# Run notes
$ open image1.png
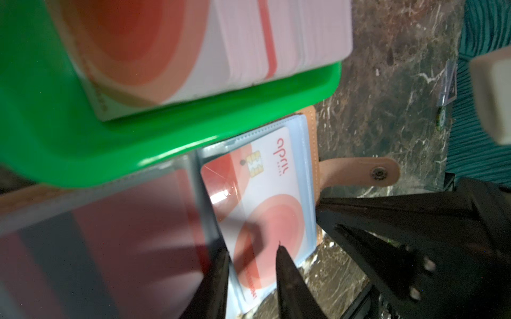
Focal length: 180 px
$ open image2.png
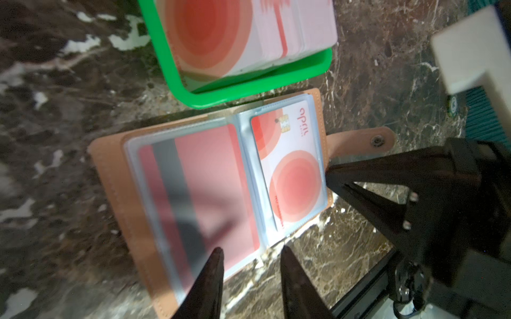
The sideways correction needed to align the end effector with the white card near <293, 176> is 3 cm right.
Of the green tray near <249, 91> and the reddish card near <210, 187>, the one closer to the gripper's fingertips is the reddish card.
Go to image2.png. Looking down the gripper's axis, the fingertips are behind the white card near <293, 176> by 5 cm.
